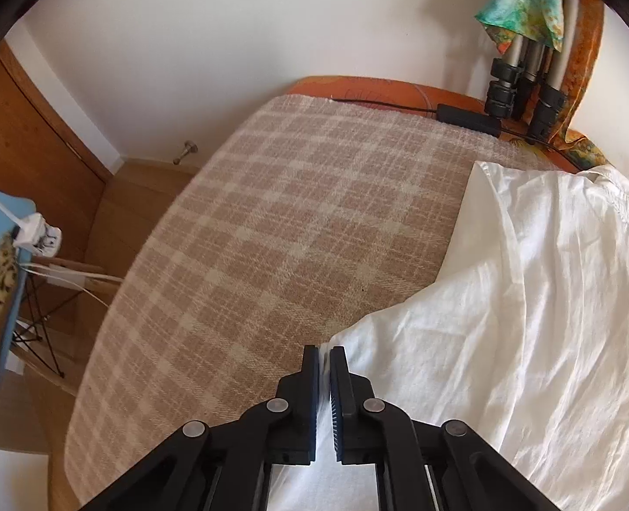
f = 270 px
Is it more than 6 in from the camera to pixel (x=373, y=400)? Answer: No
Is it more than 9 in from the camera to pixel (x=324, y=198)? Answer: No
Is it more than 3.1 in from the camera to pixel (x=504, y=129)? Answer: Yes
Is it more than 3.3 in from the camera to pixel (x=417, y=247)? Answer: Yes
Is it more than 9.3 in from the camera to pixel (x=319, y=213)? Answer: No
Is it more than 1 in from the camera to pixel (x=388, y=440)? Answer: Yes
